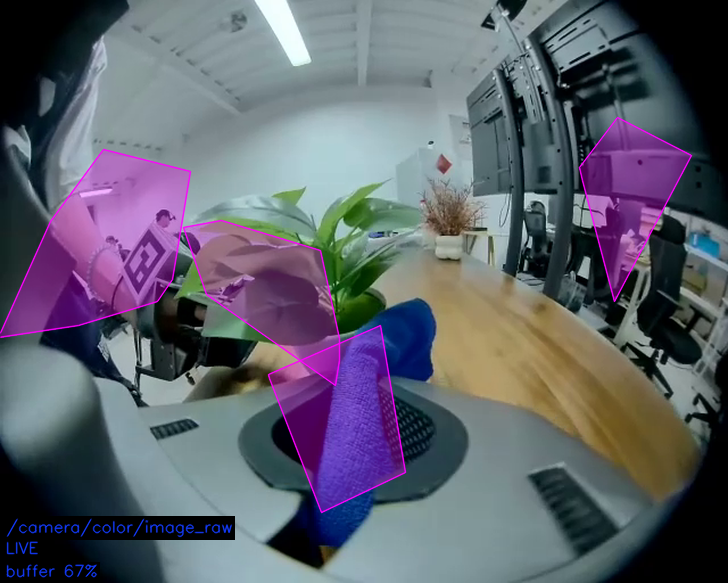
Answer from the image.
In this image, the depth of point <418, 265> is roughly 20.4 in.
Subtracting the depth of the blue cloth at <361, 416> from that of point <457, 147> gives 57.5 in.
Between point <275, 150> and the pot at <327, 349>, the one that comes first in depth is the pot at <327, 349>.
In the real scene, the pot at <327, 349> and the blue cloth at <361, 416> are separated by 2.4 in, point to point.
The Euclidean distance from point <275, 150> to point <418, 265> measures 94.5 in.
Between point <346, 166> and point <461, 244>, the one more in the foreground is point <461, 244>.
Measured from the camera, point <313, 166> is 70.5 in away.
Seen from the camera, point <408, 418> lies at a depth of 2.6 in.
